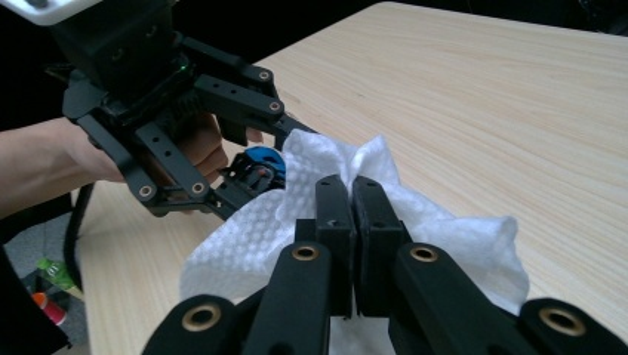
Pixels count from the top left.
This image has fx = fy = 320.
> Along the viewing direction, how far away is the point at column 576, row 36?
38.4 cm
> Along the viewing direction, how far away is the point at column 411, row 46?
45.8 cm
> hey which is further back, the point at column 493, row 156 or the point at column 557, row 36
the point at column 557, row 36
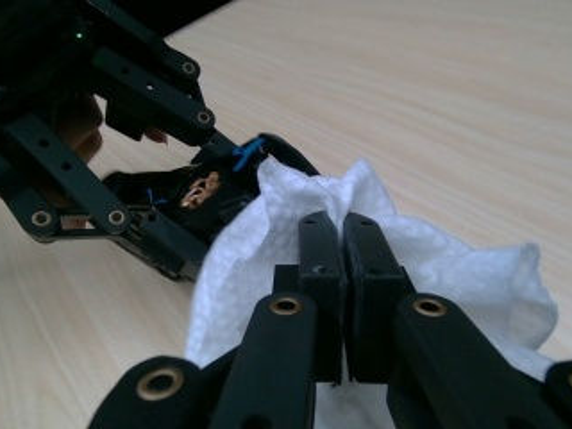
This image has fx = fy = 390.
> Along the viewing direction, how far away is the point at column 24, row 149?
13.1 cm
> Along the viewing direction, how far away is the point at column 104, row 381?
20.1 cm
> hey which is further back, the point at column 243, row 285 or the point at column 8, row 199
the point at column 8, row 199
